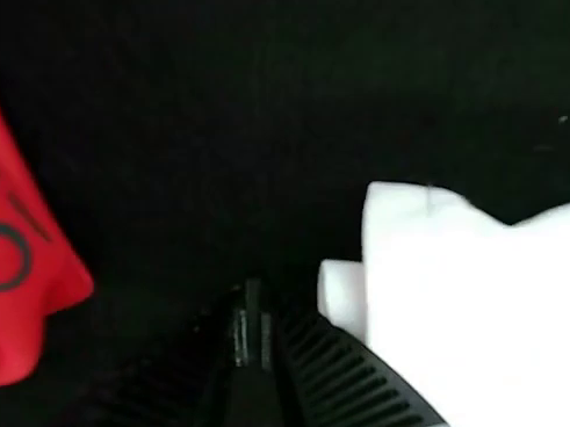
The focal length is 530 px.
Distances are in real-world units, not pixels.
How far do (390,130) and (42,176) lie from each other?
0.076 m

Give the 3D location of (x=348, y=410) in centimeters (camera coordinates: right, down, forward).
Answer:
(1.0, 3.2, 8.6)

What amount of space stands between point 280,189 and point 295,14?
0.120 feet

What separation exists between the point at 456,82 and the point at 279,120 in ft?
0.122

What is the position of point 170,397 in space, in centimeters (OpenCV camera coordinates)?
(-1.9, 3.0, 8.9)

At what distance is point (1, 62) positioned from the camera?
110 millimetres

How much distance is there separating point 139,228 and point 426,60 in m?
0.072

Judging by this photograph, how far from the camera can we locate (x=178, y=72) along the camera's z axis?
0.357 feet

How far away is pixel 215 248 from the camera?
4.86 inches

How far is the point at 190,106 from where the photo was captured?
0.111 meters

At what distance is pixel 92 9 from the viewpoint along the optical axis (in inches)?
4.14

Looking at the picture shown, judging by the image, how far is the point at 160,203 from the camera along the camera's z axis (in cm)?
12.0

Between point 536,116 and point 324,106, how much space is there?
4.4cm

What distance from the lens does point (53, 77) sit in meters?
0.110

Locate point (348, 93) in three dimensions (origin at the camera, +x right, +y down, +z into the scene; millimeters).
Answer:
(13, -25, 109)

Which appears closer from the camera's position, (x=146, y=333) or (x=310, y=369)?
(x=310, y=369)

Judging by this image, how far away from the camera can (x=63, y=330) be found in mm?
132

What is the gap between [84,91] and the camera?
111 millimetres

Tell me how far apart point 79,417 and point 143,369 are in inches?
0.55
